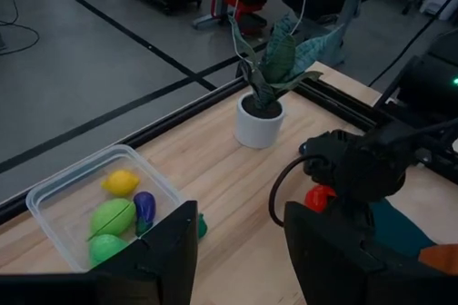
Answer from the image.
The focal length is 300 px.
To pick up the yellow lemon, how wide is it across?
About 44 mm
